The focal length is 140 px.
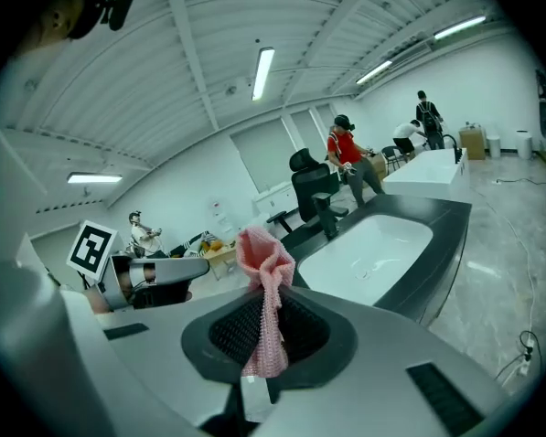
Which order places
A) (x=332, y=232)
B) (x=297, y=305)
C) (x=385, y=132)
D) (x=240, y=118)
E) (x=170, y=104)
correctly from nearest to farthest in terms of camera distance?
1. (x=297, y=305)
2. (x=332, y=232)
3. (x=170, y=104)
4. (x=240, y=118)
5. (x=385, y=132)

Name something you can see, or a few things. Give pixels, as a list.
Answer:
- pink cloth (267,258)

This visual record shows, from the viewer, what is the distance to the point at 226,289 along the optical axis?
1840mm

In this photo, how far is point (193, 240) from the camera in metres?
3.223

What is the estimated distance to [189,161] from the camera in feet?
9.632

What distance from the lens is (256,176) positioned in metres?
3.416

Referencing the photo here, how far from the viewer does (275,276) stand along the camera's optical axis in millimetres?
101

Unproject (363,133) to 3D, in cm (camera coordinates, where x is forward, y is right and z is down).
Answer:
(367.4, 302.2, -282.2)

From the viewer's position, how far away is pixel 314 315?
65mm

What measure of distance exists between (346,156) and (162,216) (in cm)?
415.9

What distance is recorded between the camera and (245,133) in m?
3.166

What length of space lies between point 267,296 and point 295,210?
338.6cm

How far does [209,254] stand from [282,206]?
1859 millimetres

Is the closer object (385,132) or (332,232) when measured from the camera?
(332,232)

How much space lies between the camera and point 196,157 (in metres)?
2.956

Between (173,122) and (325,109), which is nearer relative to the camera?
(173,122)

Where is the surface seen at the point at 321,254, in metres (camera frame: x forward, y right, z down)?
(0.509, 0.188, 0.140)

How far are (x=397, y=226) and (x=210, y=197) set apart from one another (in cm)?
347.0
